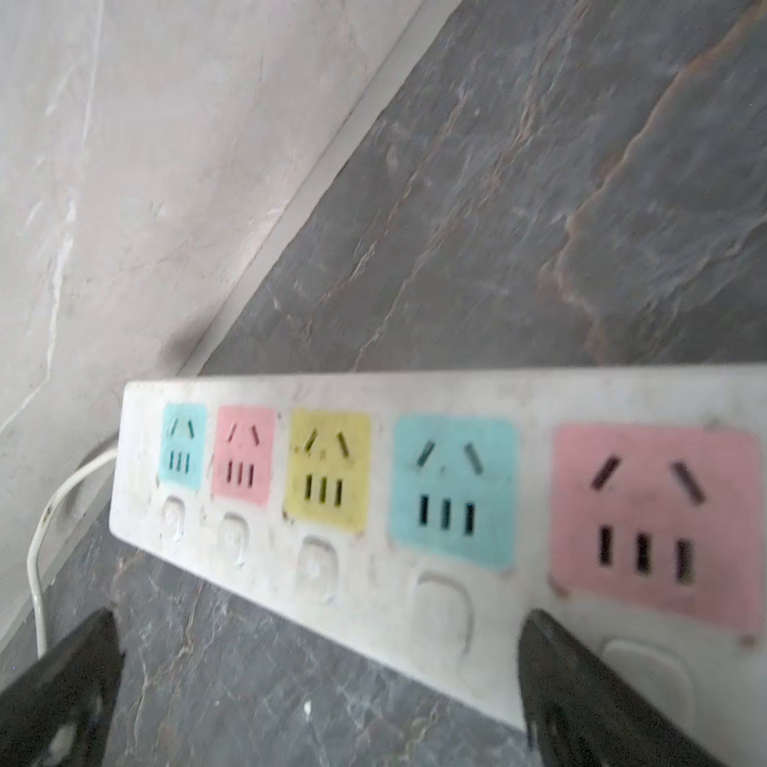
Query: What is the Euclidean distance from the gripper fingertips to the power strip?
a: 40 millimeters
b: 28 millimeters
Result: a
